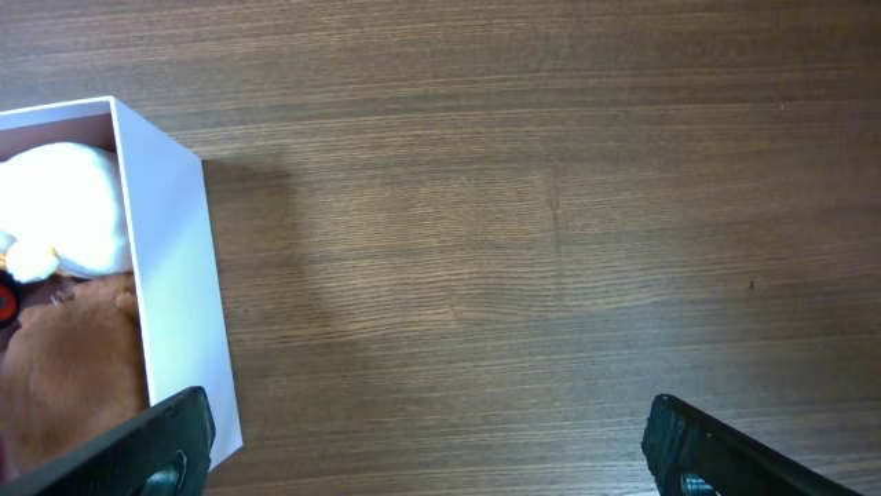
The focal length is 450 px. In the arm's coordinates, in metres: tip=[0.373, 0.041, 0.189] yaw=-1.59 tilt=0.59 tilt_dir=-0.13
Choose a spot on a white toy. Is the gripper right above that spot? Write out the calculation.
White toy: at (62, 212)
Where the gripper would land: (413, 347)
Gap right in the picture ≈ -0.177 m
Gap up in the picture ≈ 0.068 m
Picture right, in the arm's axes = (cos(yaw), sin(yaw)) = (cos(-1.59), sin(-1.59)) = (-0.019, -1.000)
Picture up, in the arm's axes = (-sin(yaw), cos(yaw)) = (1.000, -0.019)
Move = gap right × picture right + gap up × picture up = -0.177 × (-0.019, -1.000) + 0.068 × (1.000, -0.019) = (0.071, 0.176) m
Goal = tip + move = (0.373, 0.041) + (0.071, 0.176) = (0.444, 0.217) m
Length of the move = √(0.071² + 0.176²) = 0.190 m
Lined up (within 0.02 m)? 0.190 ≥ 0.02, so no
